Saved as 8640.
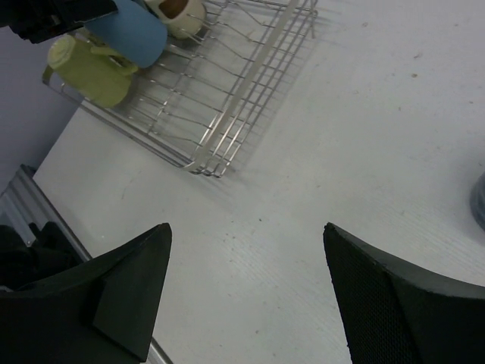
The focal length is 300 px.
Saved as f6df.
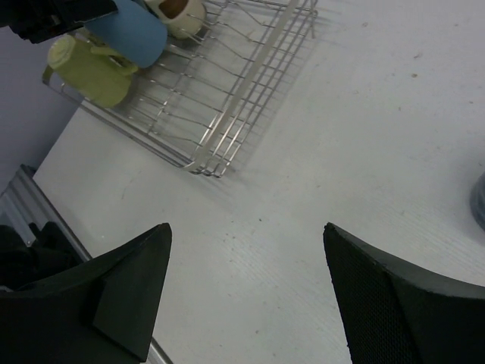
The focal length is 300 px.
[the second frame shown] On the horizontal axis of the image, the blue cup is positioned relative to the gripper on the left.
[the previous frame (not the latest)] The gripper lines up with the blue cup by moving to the left.
